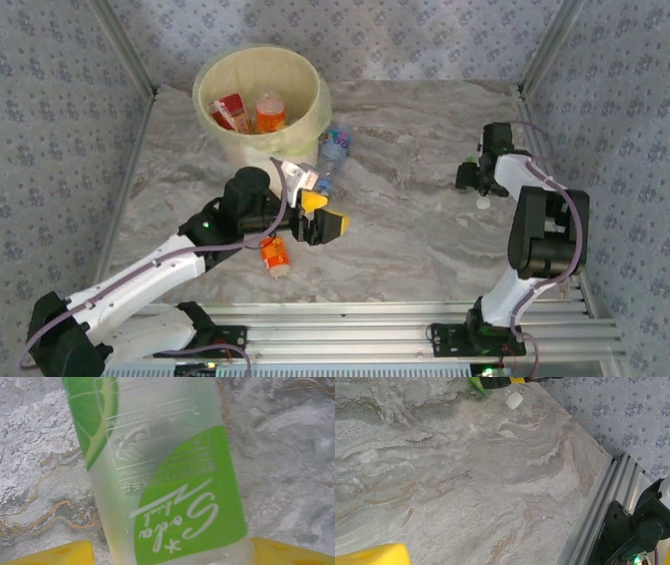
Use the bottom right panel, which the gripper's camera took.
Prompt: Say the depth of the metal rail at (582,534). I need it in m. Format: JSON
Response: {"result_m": 0.454}

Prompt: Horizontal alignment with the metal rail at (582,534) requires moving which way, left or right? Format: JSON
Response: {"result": "right"}

